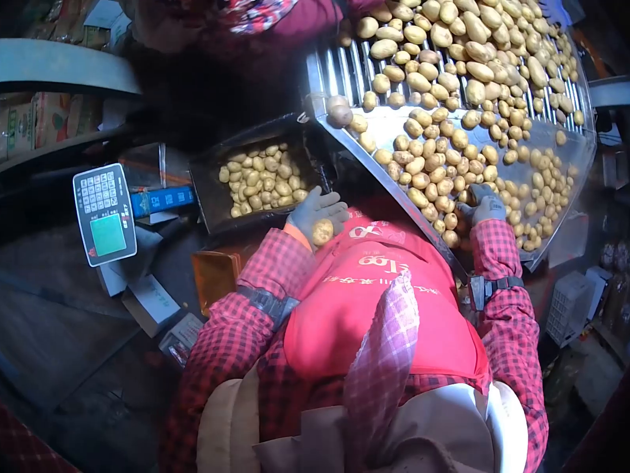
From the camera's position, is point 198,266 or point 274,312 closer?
point 274,312

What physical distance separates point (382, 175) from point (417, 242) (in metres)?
0.19

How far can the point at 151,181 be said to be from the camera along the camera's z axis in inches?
40.61

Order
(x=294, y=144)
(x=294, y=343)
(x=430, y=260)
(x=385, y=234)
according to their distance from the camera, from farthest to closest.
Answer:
(x=294, y=144)
(x=385, y=234)
(x=430, y=260)
(x=294, y=343)

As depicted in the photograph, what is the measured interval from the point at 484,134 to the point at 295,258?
21.78 inches

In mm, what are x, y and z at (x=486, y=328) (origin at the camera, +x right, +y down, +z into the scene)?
(295, 156, 314)

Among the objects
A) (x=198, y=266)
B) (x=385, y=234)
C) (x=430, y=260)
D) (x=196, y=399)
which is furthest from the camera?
(x=198, y=266)

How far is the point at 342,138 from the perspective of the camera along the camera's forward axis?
0.47 metres

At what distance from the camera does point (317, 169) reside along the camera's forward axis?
2.104 ft

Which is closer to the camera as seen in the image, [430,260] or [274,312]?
[274,312]

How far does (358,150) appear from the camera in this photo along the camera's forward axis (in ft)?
1.58

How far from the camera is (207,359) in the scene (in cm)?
24.9

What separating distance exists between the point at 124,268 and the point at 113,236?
136.6 centimetres

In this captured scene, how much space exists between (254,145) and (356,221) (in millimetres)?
423

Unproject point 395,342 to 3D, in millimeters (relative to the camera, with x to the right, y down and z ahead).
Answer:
(47, 61, 125)

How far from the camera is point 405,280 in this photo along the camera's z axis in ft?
0.51

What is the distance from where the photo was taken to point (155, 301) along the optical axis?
1.61 m

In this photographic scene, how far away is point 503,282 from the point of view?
0.35 meters

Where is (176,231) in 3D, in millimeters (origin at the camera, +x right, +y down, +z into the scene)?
(-1020, -35, 1592)

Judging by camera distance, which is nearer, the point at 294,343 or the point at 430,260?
the point at 294,343

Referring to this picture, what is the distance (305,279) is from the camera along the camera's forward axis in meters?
0.45

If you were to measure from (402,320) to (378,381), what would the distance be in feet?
0.13

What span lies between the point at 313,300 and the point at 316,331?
7.0 cm
